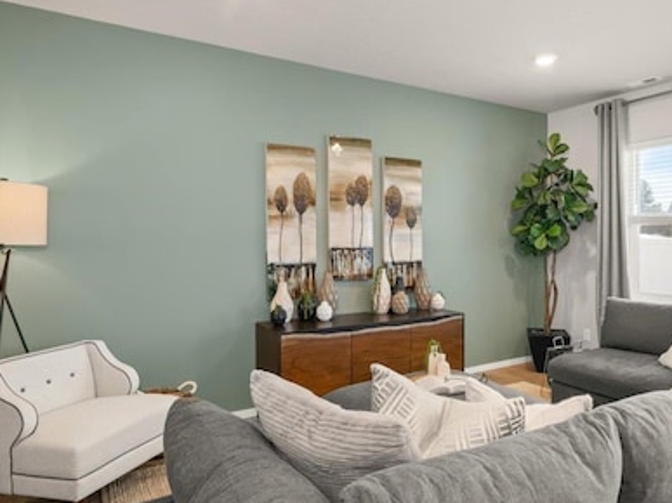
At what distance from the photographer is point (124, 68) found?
136 inches

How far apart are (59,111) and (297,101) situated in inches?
59.7

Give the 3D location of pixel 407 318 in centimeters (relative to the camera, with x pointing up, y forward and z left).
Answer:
(-52, 401, -57)

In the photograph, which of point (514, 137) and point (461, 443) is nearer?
point (461, 443)

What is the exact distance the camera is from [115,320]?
3.48 meters

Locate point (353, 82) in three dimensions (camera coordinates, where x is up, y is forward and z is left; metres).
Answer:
(1.38, 4.20, -0.16)

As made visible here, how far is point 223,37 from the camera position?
11.6ft

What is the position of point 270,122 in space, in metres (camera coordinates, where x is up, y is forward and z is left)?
(0.95, 3.90, 0.46)

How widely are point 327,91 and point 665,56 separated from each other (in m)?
2.55

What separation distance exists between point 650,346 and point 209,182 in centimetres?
322

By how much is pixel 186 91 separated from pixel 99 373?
185 centimetres

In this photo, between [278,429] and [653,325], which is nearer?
[278,429]

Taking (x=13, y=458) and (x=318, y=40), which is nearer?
(x=13, y=458)

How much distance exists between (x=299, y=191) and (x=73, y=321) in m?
1.65

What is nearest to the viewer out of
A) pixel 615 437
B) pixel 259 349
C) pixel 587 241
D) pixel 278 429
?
pixel 615 437

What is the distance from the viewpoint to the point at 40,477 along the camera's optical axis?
2.46 m

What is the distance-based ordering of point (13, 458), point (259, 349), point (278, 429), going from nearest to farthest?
point (278, 429), point (13, 458), point (259, 349)

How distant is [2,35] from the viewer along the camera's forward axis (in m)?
3.18

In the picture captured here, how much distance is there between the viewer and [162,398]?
9.84ft

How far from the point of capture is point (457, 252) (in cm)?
473

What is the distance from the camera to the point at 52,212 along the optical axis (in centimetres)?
333

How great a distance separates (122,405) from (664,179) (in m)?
4.36

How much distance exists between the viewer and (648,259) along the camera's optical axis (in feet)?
14.2
